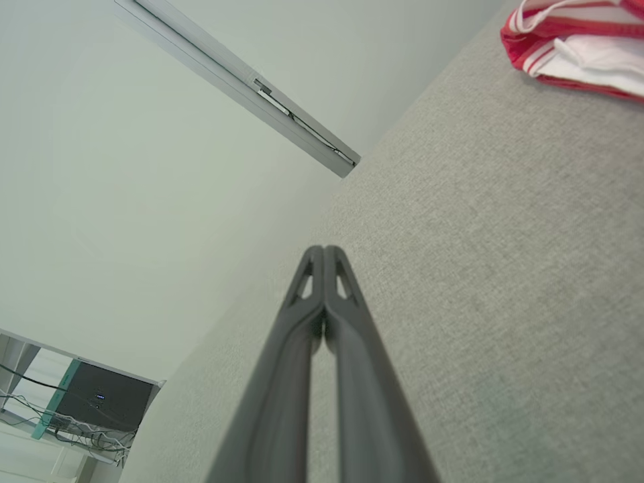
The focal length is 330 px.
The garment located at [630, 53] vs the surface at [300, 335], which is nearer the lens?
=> The surface at [300, 335]
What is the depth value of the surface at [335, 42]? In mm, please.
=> 573 millimeters
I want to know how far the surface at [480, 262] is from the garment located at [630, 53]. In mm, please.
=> 121 millimeters
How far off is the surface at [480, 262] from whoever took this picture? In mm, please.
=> 177 millimeters
